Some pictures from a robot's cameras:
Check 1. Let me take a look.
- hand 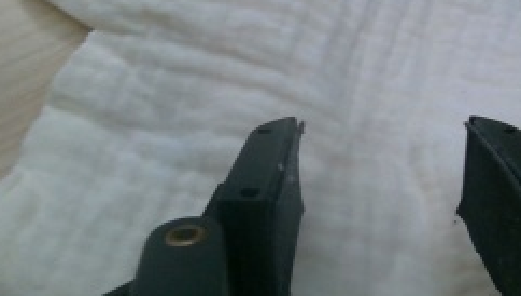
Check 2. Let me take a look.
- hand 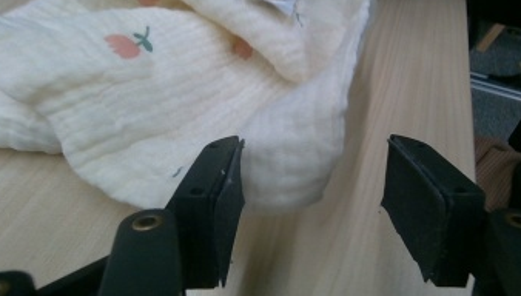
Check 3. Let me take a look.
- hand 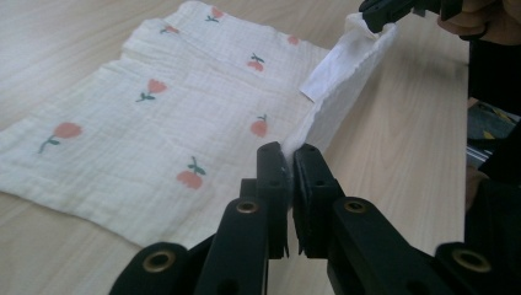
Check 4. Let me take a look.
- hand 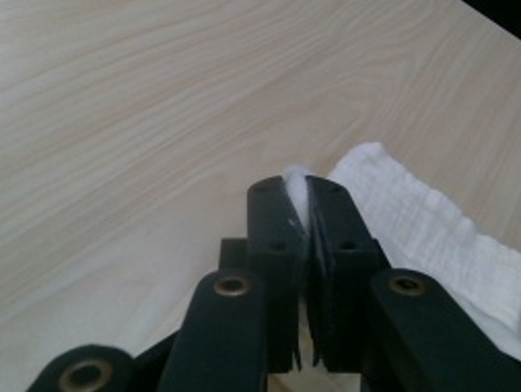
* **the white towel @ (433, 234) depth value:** 24.0 cm.
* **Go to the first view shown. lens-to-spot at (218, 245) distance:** 6.9 cm.
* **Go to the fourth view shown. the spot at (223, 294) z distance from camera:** 7.0 cm.
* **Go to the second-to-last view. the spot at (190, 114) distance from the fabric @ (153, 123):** 3.1 cm.
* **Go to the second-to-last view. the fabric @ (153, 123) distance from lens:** 21.1 cm.
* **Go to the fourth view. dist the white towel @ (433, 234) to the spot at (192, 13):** 22.5 cm.
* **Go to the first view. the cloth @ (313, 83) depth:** 13.0 cm.
